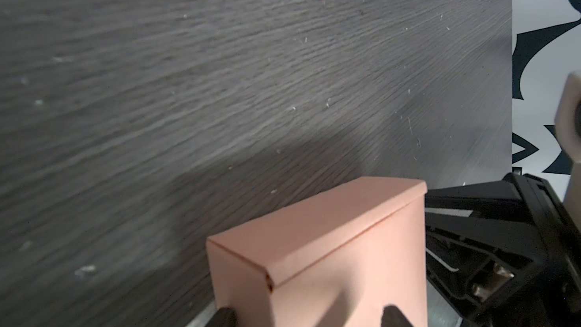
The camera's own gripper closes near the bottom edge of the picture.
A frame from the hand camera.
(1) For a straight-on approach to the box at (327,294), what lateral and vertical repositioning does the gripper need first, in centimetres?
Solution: 0.8 cm right / 1.4 cm up.
